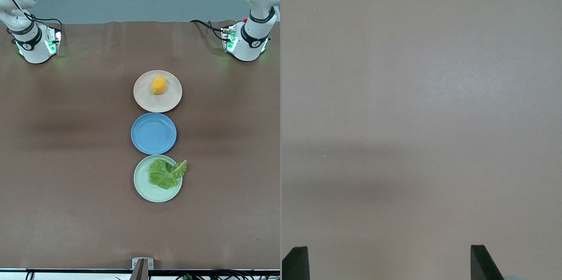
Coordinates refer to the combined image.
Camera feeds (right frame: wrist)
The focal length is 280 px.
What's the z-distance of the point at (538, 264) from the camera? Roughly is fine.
64 cm

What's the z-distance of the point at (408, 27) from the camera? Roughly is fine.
58 cm

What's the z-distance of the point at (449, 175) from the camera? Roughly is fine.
61 cm

